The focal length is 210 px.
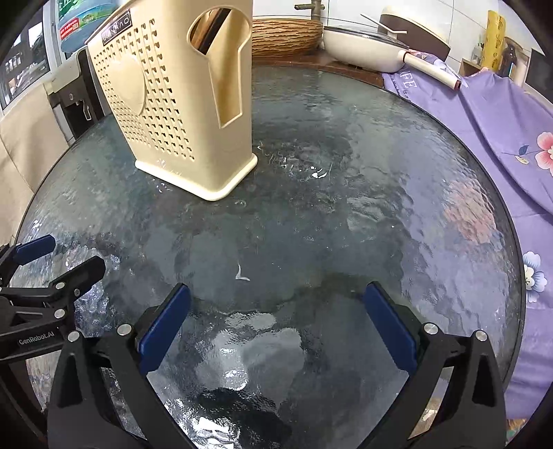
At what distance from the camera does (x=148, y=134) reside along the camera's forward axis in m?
0.134

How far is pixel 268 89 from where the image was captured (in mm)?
316

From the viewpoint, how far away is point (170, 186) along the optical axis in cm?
17.1

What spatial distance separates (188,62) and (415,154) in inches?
9.62

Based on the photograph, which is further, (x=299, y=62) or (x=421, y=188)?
(x=299, y=62)

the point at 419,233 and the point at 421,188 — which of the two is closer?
the point at 419,233

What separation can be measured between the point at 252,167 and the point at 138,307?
14.0 cm

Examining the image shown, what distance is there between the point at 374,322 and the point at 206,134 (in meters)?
0.142

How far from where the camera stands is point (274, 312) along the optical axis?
0.111 metres

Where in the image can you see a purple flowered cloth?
(484, 114)

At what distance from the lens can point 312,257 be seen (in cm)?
13.1

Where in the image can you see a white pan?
(373, 45)

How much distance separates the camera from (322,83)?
0.351 metres

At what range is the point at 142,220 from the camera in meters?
0.150

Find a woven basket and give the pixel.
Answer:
(287, 35)

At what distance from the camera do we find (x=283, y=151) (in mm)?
198

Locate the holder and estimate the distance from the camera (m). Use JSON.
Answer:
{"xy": [179, 104], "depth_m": 0.095}

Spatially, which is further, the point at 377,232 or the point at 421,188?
the point at 421,188

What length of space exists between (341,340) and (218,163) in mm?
136

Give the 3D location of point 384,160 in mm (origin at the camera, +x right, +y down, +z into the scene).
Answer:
(112, -64, 193)

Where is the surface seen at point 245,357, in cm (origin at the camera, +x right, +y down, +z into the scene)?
(-1.6, 7.1, 9.5)
